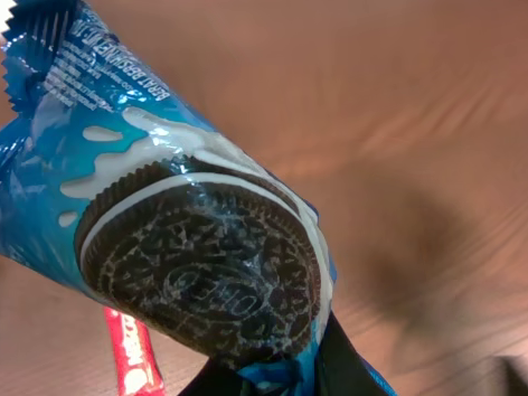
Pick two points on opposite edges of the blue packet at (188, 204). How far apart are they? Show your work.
True size ≈ 7.9 cm
Opposite edges: (17, 116), (334, 280)
Apparent size = √((334 − 17)² + (280 − 116)²) = 357 px
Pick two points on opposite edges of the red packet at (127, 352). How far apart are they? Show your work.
True size ≈ 2.8 cm
Opposite edges: (114, 355), (151, 348)
Apparent size = √((151 − 114)² + (355 − 348)²) = 38 px
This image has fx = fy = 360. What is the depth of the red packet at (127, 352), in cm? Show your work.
Distance = focal length × true size / apparent size = 360 × 2.8 / 38 = 26.5 cm
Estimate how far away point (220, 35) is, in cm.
37.6
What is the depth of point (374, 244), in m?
0.377
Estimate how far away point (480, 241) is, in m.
0.423
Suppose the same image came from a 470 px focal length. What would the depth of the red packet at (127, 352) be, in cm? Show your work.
Distance = focal length × true size / apparent size = 470 × 2.8 / 38 = 34.6 cm
